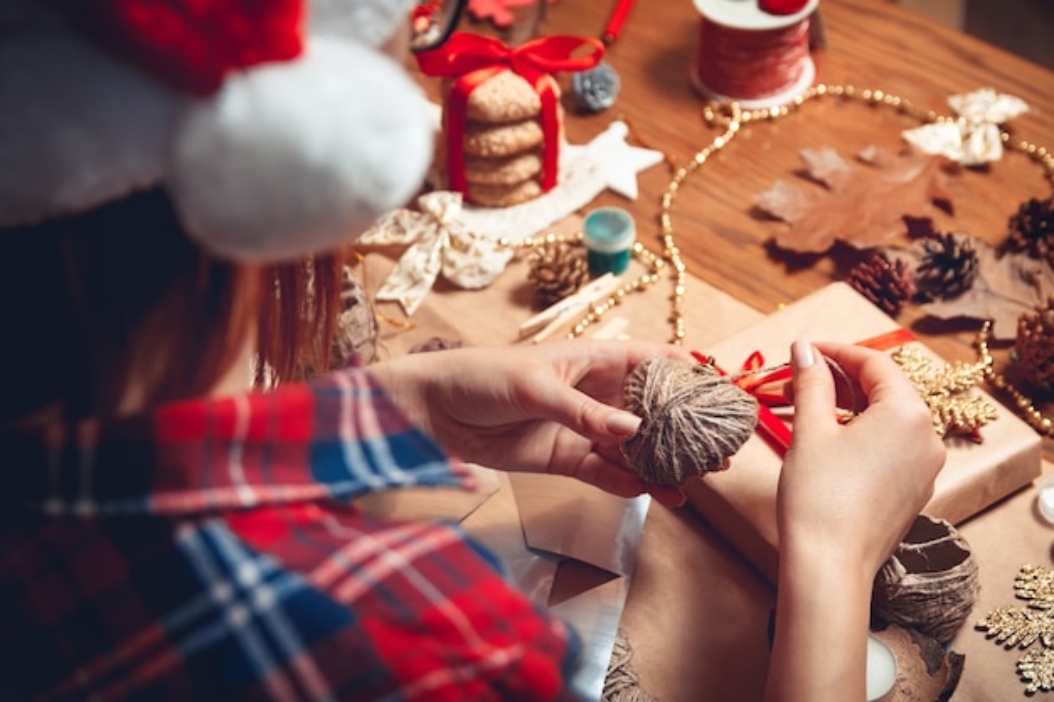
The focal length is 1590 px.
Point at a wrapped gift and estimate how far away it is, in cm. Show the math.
Location: (761, 452)
Edges: (687, 485), (1041, 441)
Size in pixels = √((1041 − 687)² + (485 − 441)²) = 357 px
Actual size ≈ 20.0 cm
Depth = focal length × actual size ÷ size in pixels = 1590 × 20.0 ÷ 357 = 89.1 cm
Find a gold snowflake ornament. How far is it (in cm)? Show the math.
Location: (948, 393)
Edges: (901, 347), (984, 425)
Size in pixels = √((984 − 901)² + (425 − 347)²) = 114 px
Actual size ≈ 6.5 cm
Depth = focal length × actual size ÷ size in pixels = 1590 × 6.5 ÷ 114 = 90.7 cm
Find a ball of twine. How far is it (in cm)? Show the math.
Location: (684, 420)
Edges: (623, 446), (750, 394)
Size in pixels = √((750 − 623)² + (446 − 394)²) = 137 px
Actual size ≈ 7.0 cm
Depth = focal length × actual size ÷ size in pixels = 1590 × 7.0 ÷ 137 = 81.2 cm
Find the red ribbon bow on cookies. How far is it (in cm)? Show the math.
Location: (495, 61)
Edges: (447, 105), (603, 53)
Size in pixels = √((603 − 447)² + (105 − 53)²) = 164 px
Actual size ≈ 11.0 cm
Depth = focal length × actual size ÷ size in pixels = 1590 × 11.0 ÷ 164 = 106.6 cm
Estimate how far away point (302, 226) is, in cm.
58.6
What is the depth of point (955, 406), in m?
0.909
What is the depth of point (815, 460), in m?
0.822
